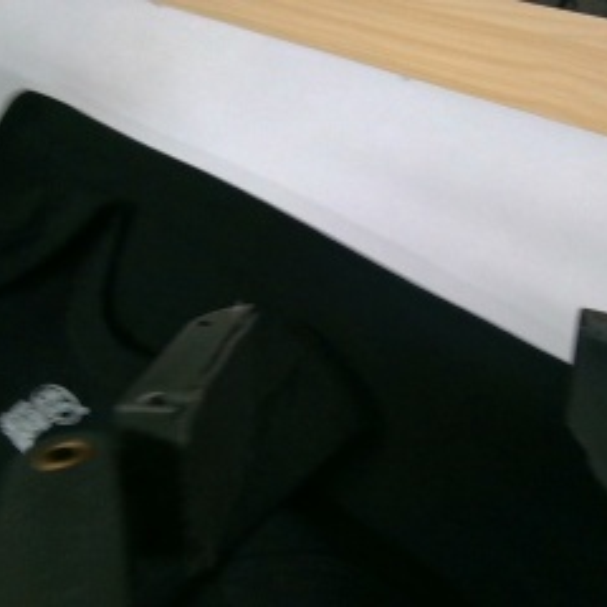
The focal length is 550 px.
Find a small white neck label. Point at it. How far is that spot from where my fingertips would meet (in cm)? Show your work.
Where the fingertips would meet: at (401, 346), depth ≈ 11.2 cm
Small white neck label: at (51, 408), depth ≈ 22.2 cm
Ahead = object depth - fingertip depth = 22.2 - 11.2 = 11.0 cm
Right of the fingertips ≈ -13.3 cm
Down from the fingertips ≈ 3.4 cm
Total distance = √(ahead² + right² + down²) = √(11.0² + (-13.3)² + 3.4²) = 17.6 cm
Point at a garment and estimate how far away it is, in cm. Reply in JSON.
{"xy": [77, 244], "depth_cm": 26.5}
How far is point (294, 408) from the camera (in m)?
0.195
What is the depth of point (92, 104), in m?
0.326
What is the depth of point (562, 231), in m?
0.209
